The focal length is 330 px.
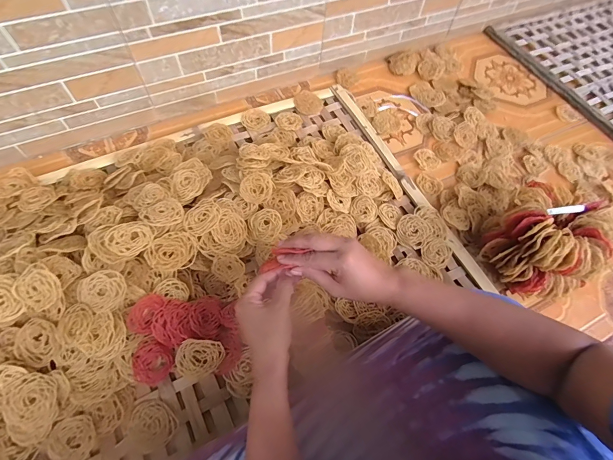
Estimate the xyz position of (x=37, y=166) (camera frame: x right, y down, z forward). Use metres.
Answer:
(-0.526, -0.124, 0.656)

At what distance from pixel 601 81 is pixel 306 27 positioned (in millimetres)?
765

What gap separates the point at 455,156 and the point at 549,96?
13.77 inches

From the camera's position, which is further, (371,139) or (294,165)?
(371,139)

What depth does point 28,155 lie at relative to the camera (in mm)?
657

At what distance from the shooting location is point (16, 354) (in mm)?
455

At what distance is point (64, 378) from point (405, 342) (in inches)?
18.25

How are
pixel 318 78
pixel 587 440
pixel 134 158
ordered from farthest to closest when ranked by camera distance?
pixel 318 78, pixel 134 158, pixel 587 440

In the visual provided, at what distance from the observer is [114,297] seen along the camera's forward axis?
46.3cm

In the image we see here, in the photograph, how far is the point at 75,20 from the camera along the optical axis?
20.44 inches

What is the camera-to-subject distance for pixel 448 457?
1.216 feet

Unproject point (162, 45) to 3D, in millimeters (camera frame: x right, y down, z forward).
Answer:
(-264, -340, 614)

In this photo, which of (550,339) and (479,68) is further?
(479,68)

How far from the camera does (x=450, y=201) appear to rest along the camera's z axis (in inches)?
25.98

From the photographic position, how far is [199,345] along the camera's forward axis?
19.37 inches

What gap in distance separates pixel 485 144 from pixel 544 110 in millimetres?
210

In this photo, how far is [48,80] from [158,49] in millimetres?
190

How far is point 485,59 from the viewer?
0.90m

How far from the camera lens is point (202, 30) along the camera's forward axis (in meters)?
0.62

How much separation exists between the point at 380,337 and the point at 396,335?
22 mm

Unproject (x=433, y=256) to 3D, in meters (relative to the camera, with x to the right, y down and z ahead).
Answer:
(0.229, 0.047, 0.602)

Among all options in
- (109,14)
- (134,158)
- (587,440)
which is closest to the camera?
(587,440)

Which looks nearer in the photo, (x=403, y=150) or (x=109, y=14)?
(x=109, y=14)
